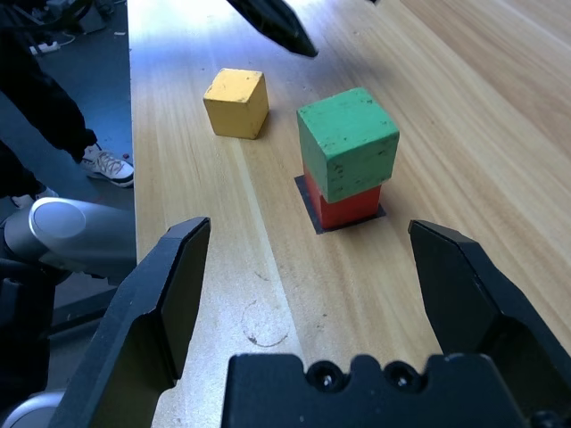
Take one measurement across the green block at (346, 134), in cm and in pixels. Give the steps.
True span ≈ 5.6 cm
Opposite edges: (332, 96), (368, 189)
Apparent span = √((368 − 332)² + (189 − 96)²) = 100 px
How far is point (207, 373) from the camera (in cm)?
19.9
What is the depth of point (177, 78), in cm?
37.4
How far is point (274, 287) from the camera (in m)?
0.223
